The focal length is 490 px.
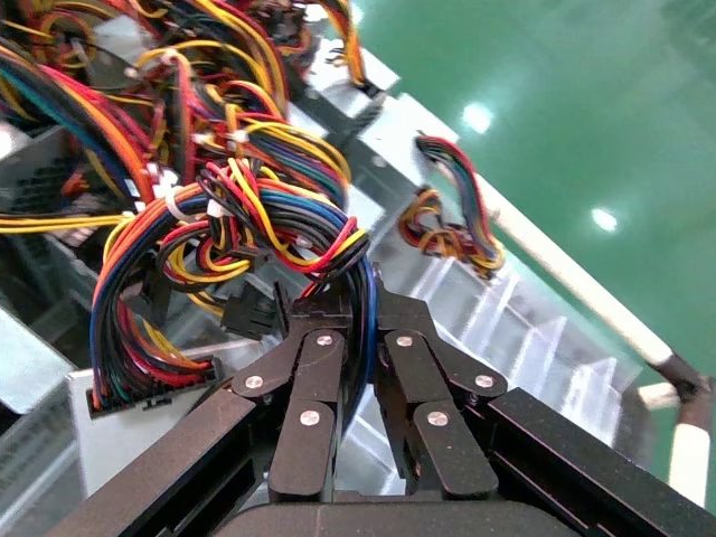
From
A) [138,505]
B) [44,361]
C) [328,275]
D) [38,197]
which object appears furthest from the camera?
[38,197]

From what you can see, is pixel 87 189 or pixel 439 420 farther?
pixel 87 189

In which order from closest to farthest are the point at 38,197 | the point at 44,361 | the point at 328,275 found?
the point at 328,275 → the point at 44,361 → the point at 38,197

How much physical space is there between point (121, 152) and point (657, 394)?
61.6 cm

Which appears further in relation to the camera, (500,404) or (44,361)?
(44,361)

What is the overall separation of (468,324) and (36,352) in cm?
40.2

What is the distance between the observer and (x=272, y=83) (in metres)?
0.294

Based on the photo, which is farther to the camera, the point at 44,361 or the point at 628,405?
the point at 628,405

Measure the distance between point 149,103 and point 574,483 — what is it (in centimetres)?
29.3

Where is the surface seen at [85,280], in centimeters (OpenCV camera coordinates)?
(-14.8, 0.6, 25.3)

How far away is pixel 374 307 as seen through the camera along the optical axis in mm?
134

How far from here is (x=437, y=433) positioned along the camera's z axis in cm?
8.6

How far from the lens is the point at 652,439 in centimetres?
57.6

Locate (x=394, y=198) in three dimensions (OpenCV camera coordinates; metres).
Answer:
(0.029, -0.057, 0.399)

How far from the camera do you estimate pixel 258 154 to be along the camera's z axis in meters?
0.238

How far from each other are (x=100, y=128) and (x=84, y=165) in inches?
1.75

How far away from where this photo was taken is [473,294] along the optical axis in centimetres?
53.1

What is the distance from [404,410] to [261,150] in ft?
0.571

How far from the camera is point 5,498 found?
258 millimetres

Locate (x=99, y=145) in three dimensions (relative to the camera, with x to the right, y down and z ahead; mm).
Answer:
(-114, -54, 207)

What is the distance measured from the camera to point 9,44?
18.8 cm

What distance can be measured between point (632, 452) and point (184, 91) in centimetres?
58.3

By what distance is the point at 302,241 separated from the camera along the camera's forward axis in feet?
0.453
